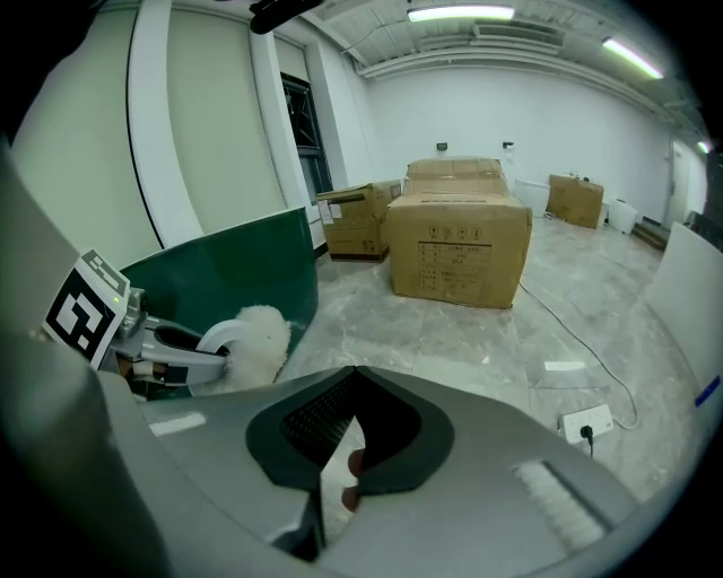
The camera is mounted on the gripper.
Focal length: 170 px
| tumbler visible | False. |
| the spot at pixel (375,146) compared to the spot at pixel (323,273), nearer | The spot at pixel (323,273). |
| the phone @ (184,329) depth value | Not in frame. |
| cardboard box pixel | (459,251) |
